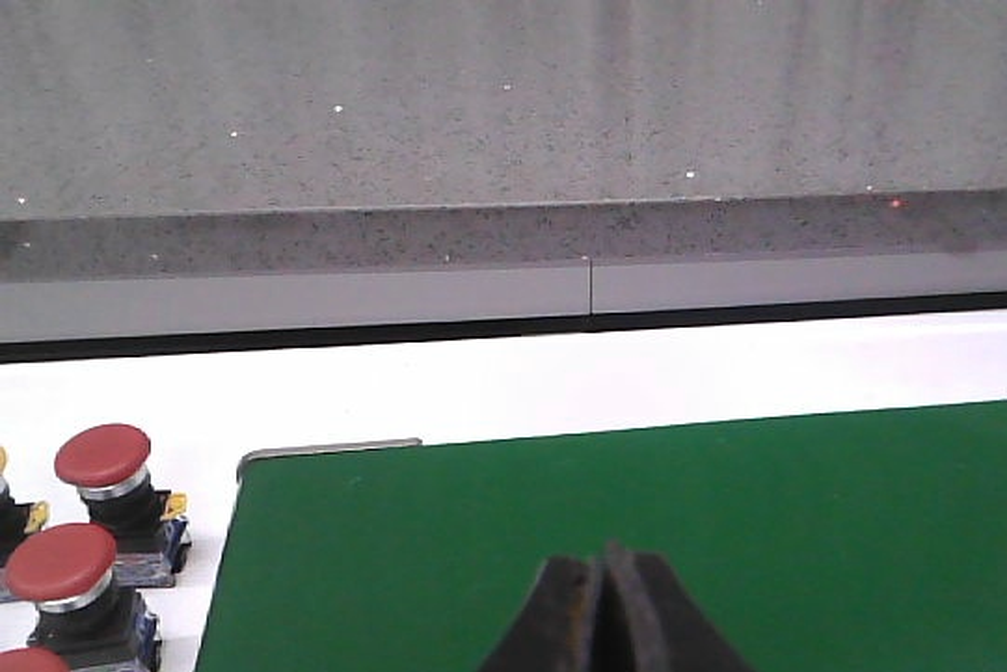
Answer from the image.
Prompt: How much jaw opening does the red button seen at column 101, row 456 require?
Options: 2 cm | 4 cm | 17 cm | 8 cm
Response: 4 cm

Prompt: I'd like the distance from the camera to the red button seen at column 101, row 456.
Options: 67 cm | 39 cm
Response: 39 cm

